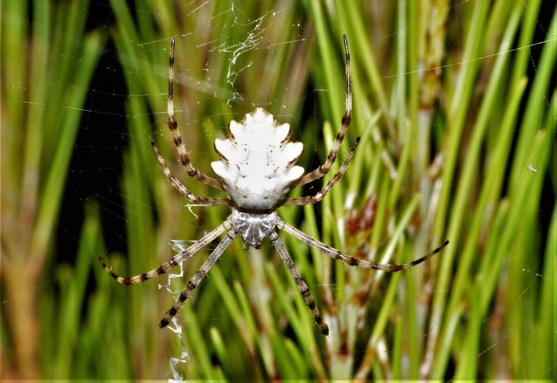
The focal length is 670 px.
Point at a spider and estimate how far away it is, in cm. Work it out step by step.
Location: (257, 193)
Edges: (120, 282), (349, 121)
Apparent span = √((349 − 120)² + (282 − 121)²) = 280 px
Actual span ≈ 4.4 cm
Depth = focal length × actual span ÷ apparent span = 670 × 4.4 ÷ 280 = 10.5 cm
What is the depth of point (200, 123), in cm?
9.6
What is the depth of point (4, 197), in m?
0.092
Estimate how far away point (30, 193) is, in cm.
9.3
